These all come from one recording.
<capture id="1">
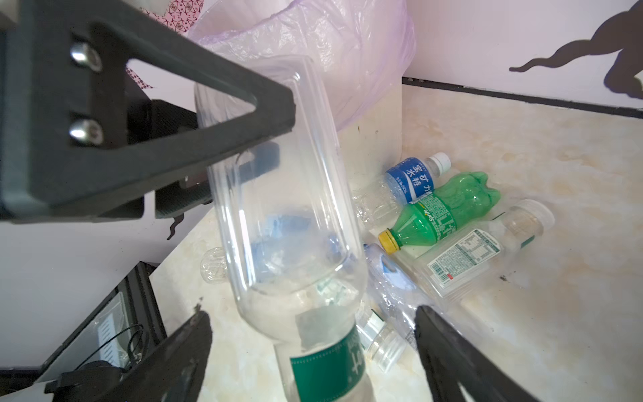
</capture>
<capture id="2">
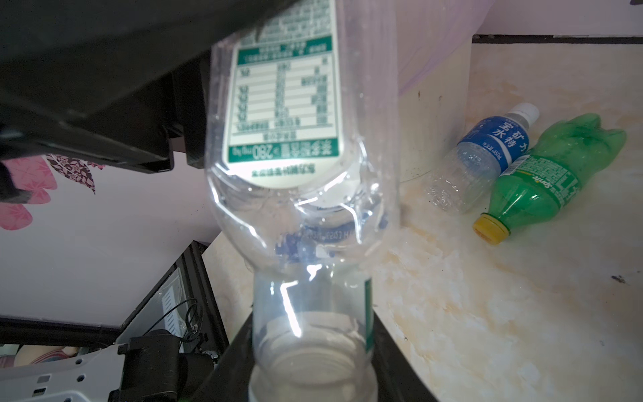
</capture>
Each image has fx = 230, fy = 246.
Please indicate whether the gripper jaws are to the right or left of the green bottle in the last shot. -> left
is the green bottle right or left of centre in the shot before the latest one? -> right
